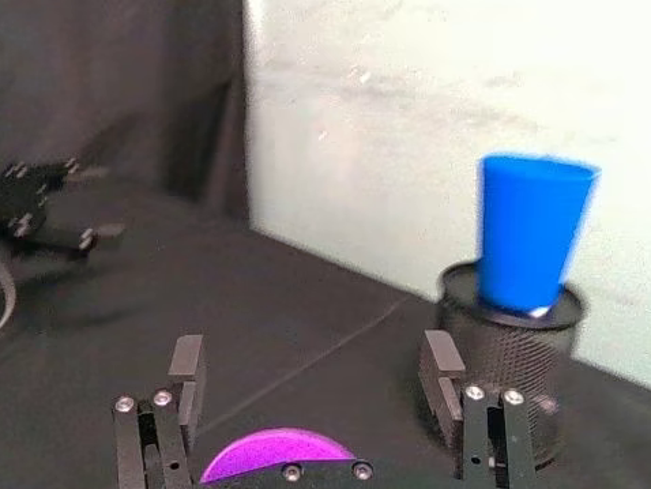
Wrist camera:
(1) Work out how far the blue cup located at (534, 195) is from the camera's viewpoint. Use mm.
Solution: 286 mm
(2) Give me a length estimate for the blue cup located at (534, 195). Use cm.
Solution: 9.6 cm
